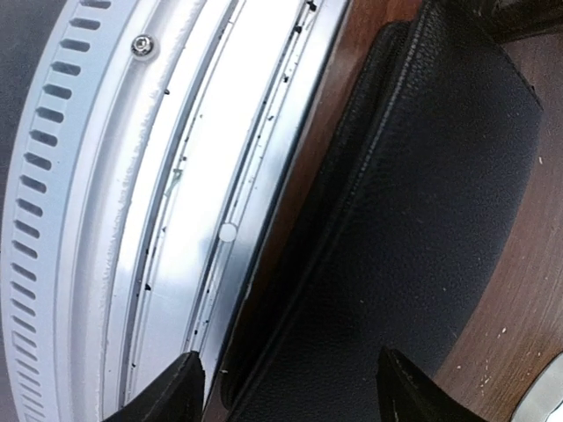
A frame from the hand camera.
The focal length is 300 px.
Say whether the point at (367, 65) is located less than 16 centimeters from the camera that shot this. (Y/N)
Y
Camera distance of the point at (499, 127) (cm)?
approx. 10.3 centimeters
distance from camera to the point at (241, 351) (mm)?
approx. 134 millimeters
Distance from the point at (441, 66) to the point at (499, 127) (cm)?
approx. 4.2 centimeters
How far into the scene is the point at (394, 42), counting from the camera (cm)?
approx. 11.2 centimeters
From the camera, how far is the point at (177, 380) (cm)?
approx. 7.4 centimeters
